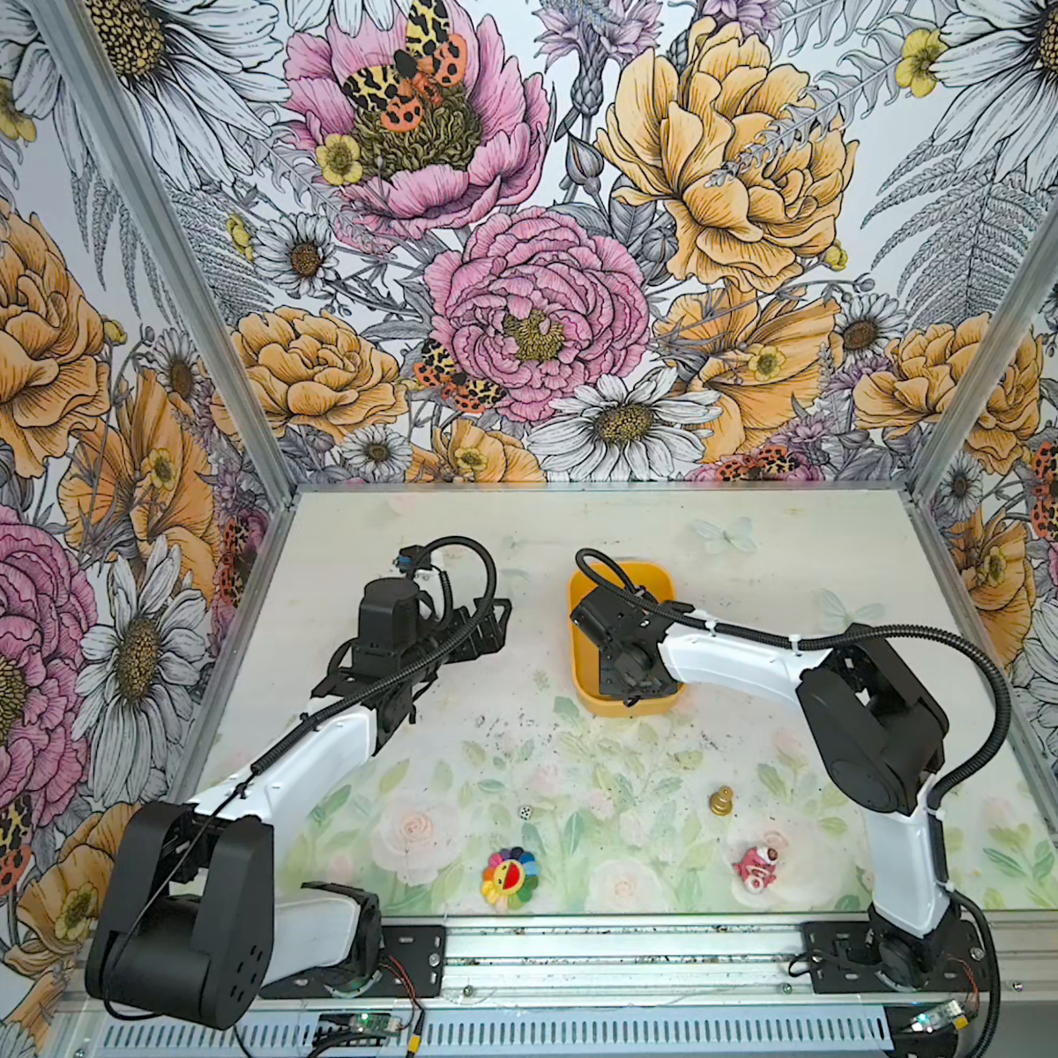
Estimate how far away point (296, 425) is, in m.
1.176
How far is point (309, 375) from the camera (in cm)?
109.0
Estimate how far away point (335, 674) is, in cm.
68.2
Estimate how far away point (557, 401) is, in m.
1.139
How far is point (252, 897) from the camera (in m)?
0.429
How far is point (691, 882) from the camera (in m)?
0.813
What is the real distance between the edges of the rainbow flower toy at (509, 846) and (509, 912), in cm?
7.0
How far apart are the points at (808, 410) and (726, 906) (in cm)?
79.0
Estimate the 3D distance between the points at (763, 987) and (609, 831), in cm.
23.4
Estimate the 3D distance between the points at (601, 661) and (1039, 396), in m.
0.744
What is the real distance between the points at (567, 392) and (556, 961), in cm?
81.6
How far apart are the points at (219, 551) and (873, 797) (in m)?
0.985
